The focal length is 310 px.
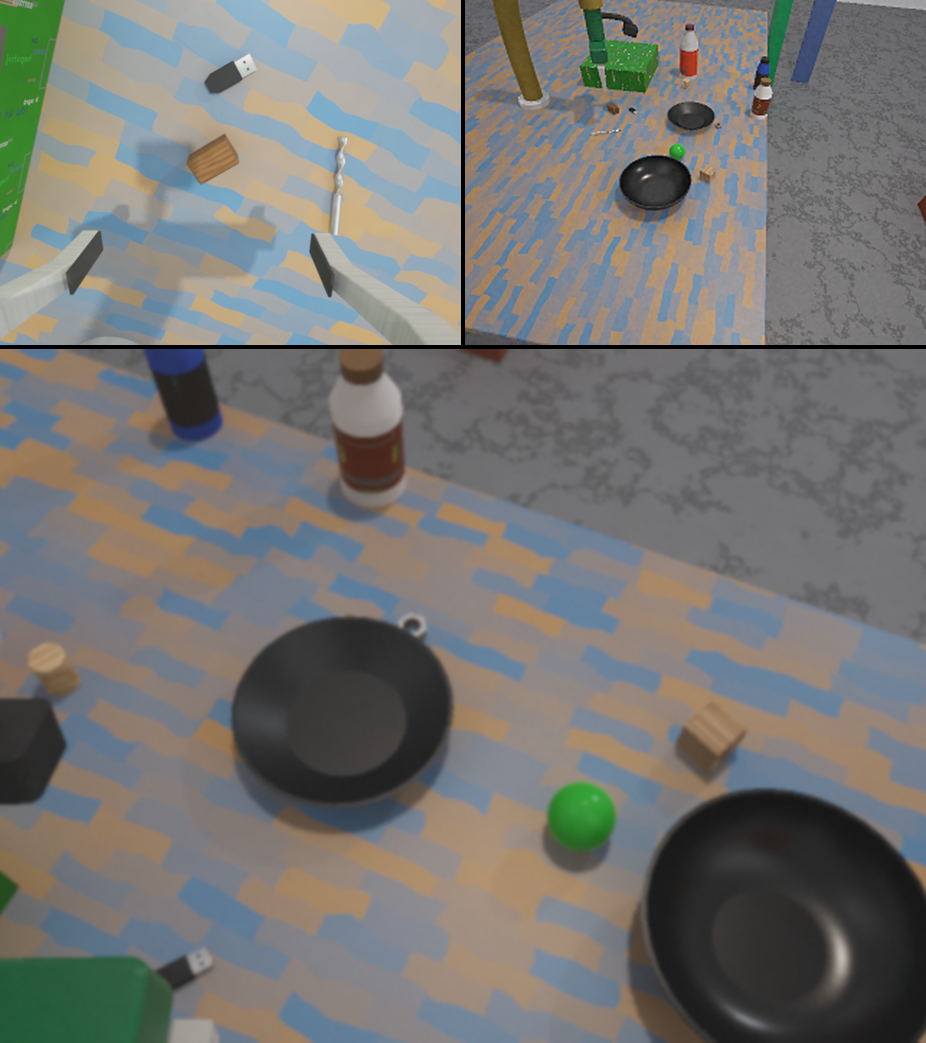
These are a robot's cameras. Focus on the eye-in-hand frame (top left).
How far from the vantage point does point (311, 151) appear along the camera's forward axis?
0.246 metres

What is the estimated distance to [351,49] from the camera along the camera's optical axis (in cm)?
21.9

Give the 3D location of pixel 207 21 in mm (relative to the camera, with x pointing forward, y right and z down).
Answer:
(211, -15, -103)

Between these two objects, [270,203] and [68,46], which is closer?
[68,46]

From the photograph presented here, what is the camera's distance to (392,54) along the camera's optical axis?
0.221m

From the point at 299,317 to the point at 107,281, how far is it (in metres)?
0.189

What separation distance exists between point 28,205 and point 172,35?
183mm

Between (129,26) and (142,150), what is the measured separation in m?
0.088

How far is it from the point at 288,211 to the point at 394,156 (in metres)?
0.096

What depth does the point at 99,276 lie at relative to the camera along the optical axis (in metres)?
0.284

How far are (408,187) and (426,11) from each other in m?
0.132

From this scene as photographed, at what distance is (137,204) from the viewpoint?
25.9 cm

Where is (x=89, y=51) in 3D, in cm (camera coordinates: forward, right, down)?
(21.6, -9.8, -8.5)

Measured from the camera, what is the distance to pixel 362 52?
0.220m

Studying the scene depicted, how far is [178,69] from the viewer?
221mm

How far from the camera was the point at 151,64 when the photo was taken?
219mm

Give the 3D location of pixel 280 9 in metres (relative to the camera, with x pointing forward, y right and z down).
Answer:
(0.209, 0.034, -0.111)

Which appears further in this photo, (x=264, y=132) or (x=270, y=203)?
(x=270, y=203)

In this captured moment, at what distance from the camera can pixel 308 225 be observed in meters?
0.270

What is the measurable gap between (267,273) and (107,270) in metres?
0.147
